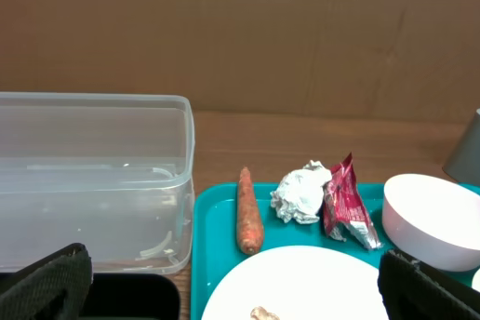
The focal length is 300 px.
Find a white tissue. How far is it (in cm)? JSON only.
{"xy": [296, 202], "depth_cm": 33.3}
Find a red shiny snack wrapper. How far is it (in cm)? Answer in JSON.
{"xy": [345, 213], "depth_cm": 33.6}
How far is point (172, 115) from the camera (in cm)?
37.8
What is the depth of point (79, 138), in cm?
38.8
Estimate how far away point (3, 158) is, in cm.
38.7
